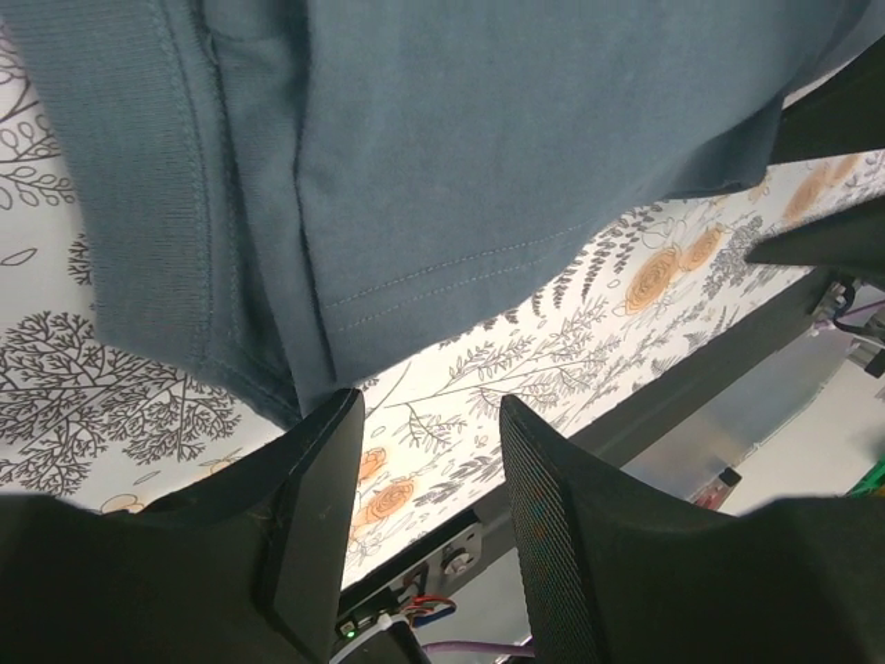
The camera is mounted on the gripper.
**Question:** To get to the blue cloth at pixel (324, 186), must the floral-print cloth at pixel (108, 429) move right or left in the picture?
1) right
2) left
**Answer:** 1

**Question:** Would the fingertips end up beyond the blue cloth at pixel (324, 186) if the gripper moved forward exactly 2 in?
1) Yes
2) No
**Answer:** 1

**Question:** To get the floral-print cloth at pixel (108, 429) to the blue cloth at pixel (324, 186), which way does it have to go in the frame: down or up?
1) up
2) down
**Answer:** 1

